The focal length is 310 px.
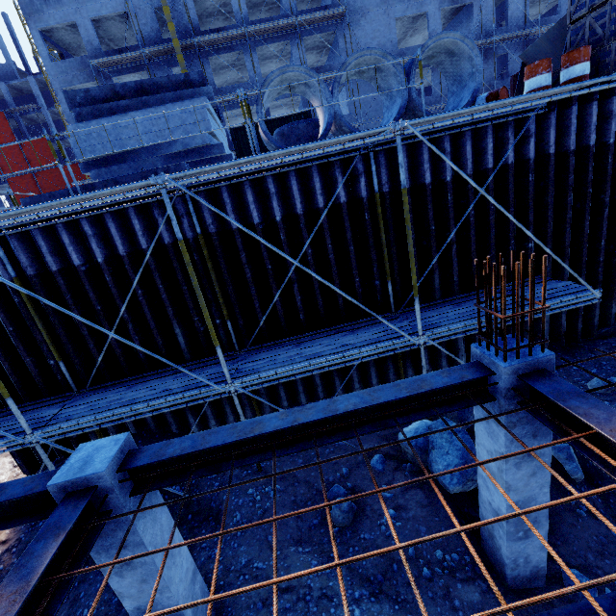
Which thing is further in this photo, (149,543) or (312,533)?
(312,533)

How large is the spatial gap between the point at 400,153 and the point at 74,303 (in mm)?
7512

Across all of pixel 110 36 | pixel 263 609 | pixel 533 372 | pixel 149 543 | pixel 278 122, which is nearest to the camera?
pixel 533 372

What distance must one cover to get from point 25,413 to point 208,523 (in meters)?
4.94

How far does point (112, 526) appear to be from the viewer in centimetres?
344

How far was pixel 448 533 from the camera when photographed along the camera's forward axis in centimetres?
218

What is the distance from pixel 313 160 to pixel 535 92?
4009 mm

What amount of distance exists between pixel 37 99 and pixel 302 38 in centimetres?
4328

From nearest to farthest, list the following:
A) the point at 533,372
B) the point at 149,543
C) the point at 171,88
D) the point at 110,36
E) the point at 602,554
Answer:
the point at 533,372, the point at 149,543, the point at 602,554, the point at 171,88, the point at 110,36

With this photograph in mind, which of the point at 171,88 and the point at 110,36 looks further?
the point at 110,36

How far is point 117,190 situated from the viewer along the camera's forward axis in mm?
4945

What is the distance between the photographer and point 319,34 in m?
25.7

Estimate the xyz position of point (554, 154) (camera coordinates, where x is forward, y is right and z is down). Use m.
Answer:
(7.23, 5.80, -3.60)

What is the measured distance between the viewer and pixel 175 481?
3.53m

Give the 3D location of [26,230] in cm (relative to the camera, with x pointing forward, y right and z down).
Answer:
(654, -598, -165)

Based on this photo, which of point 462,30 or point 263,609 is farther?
point 462,30

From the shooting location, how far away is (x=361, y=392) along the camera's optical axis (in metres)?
3.75

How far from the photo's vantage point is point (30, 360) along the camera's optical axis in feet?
23.7

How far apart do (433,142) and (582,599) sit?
27.5 ft

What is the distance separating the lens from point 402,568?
195 inches

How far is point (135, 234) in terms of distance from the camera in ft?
22.1

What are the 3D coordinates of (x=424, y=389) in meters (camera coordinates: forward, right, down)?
(3.54, 1.35, 0.94)

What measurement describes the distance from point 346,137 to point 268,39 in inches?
1115
